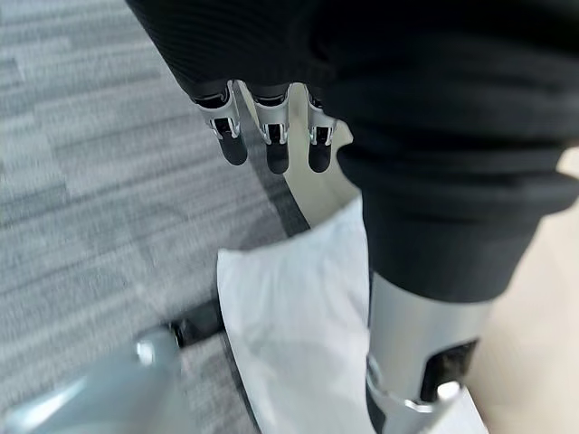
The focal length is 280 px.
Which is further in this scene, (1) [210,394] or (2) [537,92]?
(1) [210,394]

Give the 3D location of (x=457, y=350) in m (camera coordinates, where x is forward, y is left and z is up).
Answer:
(0.078, -0.044, -0.032)

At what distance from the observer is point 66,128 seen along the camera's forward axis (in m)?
0.669

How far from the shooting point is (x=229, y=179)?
0.721m

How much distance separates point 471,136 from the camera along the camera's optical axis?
0.052m

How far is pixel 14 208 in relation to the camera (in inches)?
23.12

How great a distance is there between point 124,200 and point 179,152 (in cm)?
17.5

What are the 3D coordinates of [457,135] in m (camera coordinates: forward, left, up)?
(0.052, -0.030, 0.018)

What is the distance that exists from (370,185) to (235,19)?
0.046 meters

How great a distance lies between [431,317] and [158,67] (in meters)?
0.942

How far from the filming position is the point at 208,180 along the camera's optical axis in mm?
707

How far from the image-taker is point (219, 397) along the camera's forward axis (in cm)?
52.8

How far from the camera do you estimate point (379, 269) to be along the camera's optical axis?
80mm

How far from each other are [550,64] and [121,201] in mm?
743

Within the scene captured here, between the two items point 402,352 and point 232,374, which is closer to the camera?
point 402,352

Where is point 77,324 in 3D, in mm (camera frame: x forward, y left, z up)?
(552, 425, -177)

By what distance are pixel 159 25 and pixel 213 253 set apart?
608mm

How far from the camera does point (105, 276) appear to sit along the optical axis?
59.0cm

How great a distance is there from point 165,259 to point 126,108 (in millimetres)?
413

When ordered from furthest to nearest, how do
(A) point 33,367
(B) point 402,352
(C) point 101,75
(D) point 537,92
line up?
(C) point 101,75 → (A) point 33,367 → (B) point 402,352 → (D) point 537,92

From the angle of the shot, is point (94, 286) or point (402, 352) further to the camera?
point (94, 286)

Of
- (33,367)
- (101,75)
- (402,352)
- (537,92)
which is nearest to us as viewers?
(537,92)

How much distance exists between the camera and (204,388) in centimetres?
53.2
